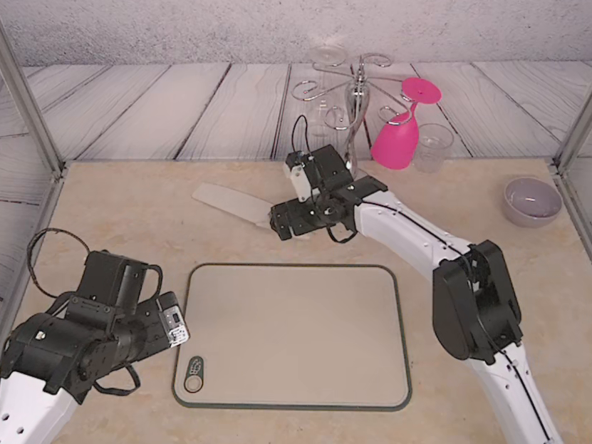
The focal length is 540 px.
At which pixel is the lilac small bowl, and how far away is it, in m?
(529, 202), 1.115 m
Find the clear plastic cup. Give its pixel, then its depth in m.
(434, 139), 1.221 m
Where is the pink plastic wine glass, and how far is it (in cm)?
(395, 145), 105.0 cm
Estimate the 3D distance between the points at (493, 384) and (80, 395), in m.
0.470
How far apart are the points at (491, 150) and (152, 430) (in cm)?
94.3
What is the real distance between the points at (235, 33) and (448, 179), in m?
0.565
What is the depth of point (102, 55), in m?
1.073
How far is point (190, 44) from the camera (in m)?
1.050
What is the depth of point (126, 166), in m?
1.253
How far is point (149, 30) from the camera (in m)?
1.028
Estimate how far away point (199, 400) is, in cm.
87.8
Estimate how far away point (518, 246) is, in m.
1.086
